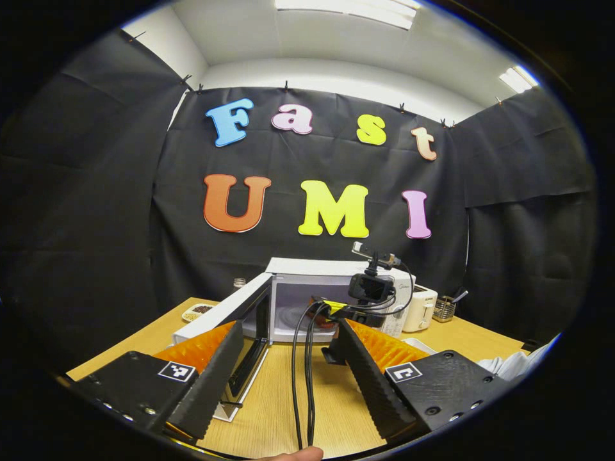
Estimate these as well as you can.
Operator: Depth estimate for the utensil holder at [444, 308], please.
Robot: 57.9 centimetres
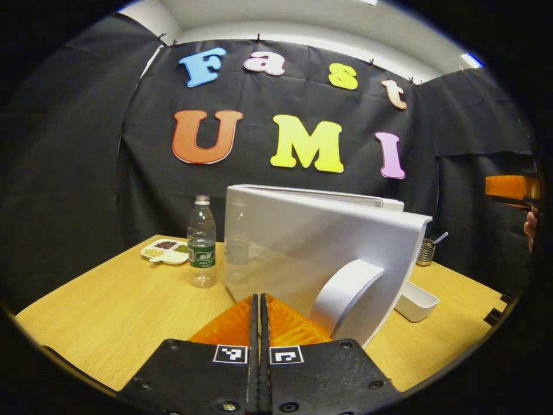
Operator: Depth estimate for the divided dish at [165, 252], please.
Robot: 47.7 centimetres
